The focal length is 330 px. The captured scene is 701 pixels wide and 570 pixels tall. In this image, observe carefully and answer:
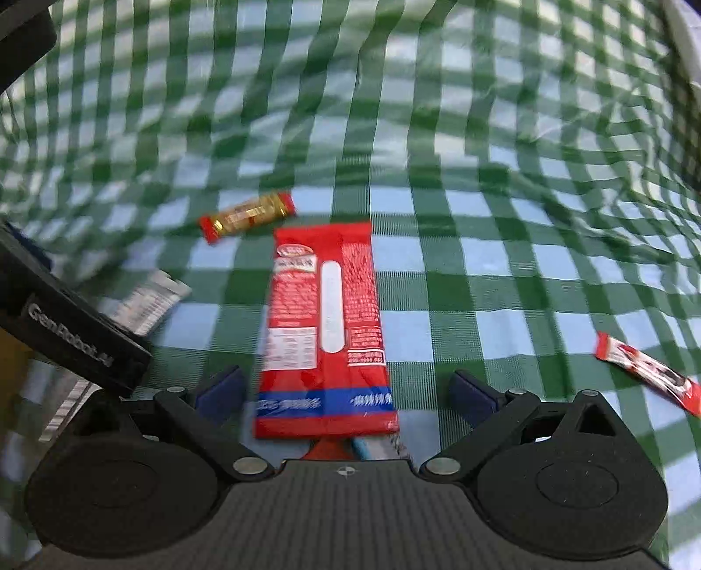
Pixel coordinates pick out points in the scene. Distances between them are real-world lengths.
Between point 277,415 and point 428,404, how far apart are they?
70mm

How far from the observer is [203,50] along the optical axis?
261mm

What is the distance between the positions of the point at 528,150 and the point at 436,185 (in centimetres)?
14.7

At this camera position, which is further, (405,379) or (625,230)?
(625,230)

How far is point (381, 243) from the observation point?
0.21 metres

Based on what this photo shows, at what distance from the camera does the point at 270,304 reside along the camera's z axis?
0.562 ft

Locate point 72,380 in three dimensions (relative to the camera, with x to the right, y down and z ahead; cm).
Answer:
(-16.1, 5.1, 13.5)

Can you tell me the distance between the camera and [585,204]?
0.801 ft

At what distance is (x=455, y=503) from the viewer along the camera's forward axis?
45 mm

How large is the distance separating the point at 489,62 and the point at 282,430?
0.38 meters

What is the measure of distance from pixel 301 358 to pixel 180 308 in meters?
0.09

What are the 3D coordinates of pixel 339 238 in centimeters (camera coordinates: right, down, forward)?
(-0.5, -3.5, 20.6)

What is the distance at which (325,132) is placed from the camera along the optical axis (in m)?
0.28

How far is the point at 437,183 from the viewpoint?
25.2 centimetres

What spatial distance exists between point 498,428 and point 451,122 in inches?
12.09

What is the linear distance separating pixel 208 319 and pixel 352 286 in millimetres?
84

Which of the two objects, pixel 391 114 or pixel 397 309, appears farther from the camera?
pixel 391 114

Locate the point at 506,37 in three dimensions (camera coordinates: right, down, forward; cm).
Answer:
(17.7, -28.5, 25.0)

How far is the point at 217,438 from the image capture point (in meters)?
0.07

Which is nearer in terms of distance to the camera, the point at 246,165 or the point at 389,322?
the point at 389,322

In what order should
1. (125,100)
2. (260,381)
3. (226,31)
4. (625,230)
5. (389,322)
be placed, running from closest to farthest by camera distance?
(260,381), (389,322), (625,230), (226,31), (125,100)

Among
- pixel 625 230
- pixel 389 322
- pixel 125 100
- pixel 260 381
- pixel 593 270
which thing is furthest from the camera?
pixel 125 100

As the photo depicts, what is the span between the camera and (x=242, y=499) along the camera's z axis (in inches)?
1.81
